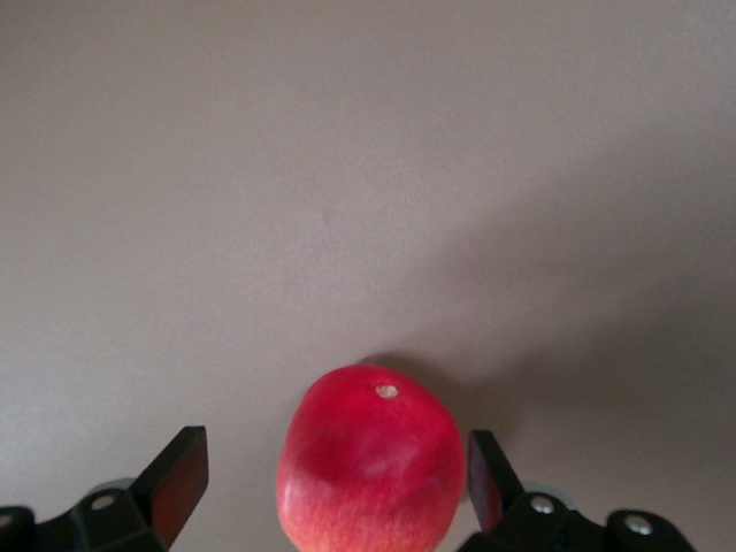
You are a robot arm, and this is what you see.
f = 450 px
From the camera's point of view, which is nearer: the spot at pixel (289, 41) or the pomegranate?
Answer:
The pomegranate
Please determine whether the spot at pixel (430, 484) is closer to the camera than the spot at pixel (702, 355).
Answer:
Yes
